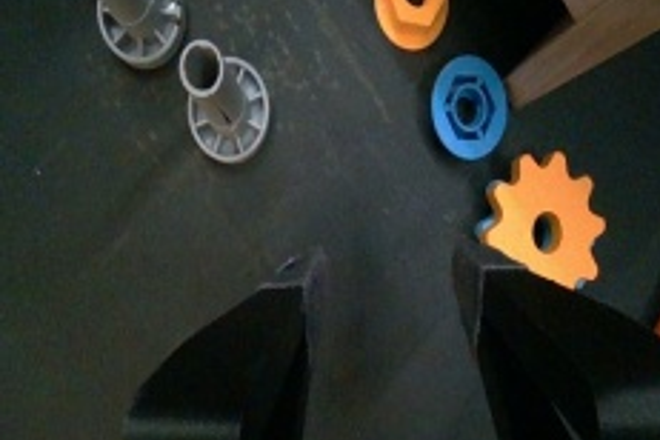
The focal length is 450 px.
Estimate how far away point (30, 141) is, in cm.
18.2
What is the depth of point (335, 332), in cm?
19.1
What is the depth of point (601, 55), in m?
0.142
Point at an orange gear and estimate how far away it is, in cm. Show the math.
Position in the image: (544, 221)
Edge pixels: (498, 183), (594, 239)
Span in pixels = sqrt((594 - 498)^2 + (239 - 183)^2) = 111 px
Actual span: about 4.7 cm
Distance from the camera = focal length * actual span / span in pixels = 450 * 4.7 / 111 = 19.1 cm
